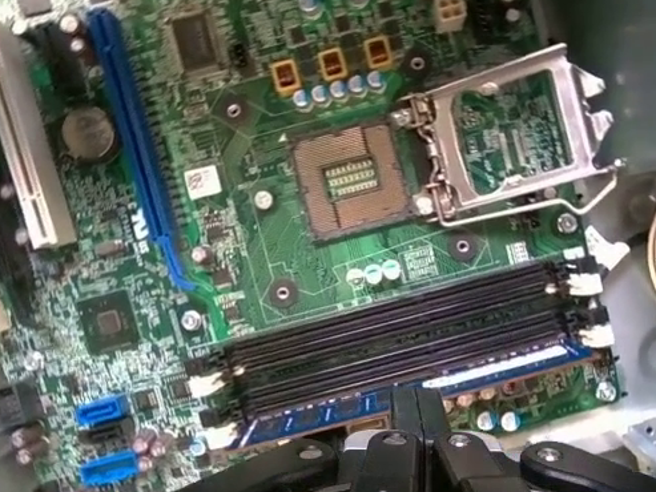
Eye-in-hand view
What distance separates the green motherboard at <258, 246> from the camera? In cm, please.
21.1 cm
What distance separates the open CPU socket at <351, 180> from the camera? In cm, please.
20.9 cm
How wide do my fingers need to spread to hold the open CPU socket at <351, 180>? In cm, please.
4.0 cm
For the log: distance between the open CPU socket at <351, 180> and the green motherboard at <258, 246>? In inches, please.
1.8 in
